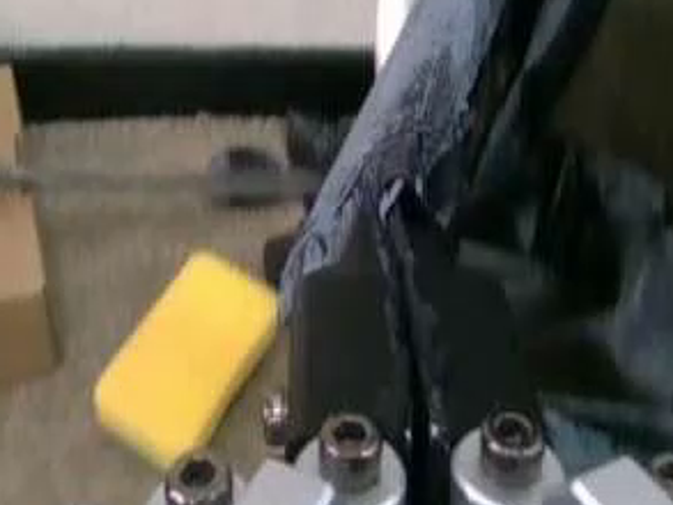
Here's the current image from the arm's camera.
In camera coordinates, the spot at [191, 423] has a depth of 42.8 centimeters.
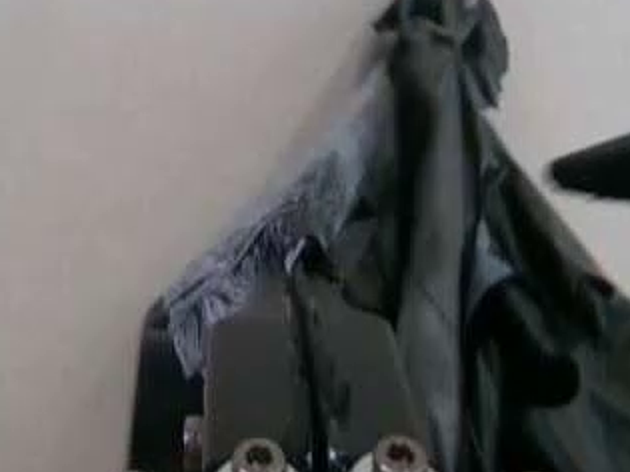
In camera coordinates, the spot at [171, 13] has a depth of 35.1 centimeters.
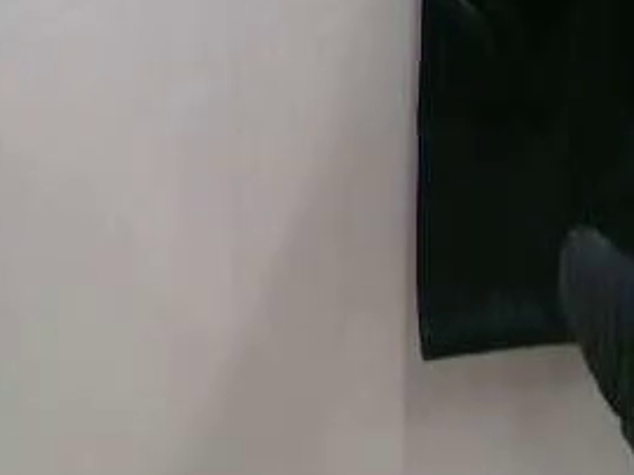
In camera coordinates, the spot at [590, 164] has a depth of 48.1 centimeters.
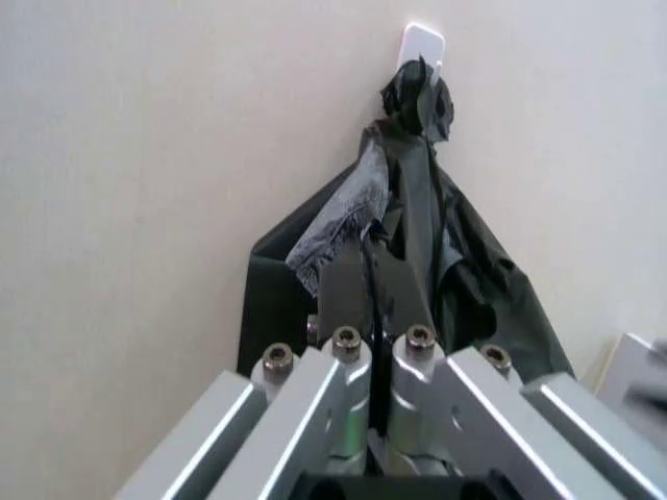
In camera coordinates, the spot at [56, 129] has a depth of 28.1 centimeters.
